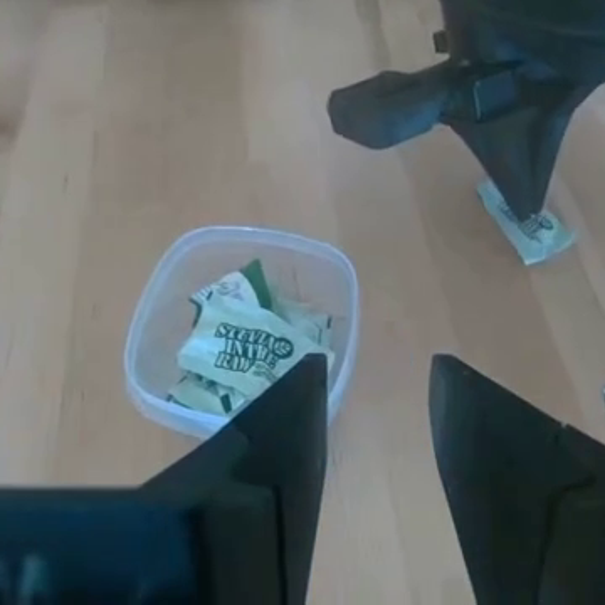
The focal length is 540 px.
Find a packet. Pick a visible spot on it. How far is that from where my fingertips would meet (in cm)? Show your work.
Where the fingertips would meet: pixel (381, 393), depth ≈ 10.9 cm
Packet: pixel (246, 347), depth ≈ 21.8 cm
Forward = object depth - fingertip depth = 21.8 - 10.9 = 10.9 cm
Right of the fingertips ≈ -4.4 cm
Down from the fingertips ≈ 0.0 cm
Total distance = √(forward² + right² + down²) = √(10.9² + (-4.4)² + 0.0²) = 11.8 cm
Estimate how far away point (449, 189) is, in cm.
32.1
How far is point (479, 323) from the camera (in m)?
0.27
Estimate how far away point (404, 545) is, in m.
0.21
